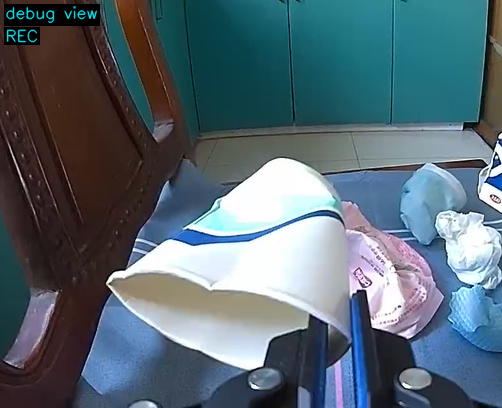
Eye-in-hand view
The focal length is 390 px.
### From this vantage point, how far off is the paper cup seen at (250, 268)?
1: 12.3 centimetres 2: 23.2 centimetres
1

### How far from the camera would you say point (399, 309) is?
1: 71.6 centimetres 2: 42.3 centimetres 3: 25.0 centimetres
3

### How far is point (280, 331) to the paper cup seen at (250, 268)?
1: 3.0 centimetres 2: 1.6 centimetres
1

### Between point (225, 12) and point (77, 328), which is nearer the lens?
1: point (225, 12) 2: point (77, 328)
2

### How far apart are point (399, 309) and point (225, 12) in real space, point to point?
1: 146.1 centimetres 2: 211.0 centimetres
1

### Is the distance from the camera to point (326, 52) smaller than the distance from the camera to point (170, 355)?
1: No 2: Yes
1

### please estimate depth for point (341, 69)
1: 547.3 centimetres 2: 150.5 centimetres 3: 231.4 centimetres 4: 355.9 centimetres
2

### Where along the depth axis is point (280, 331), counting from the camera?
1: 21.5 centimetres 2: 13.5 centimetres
2

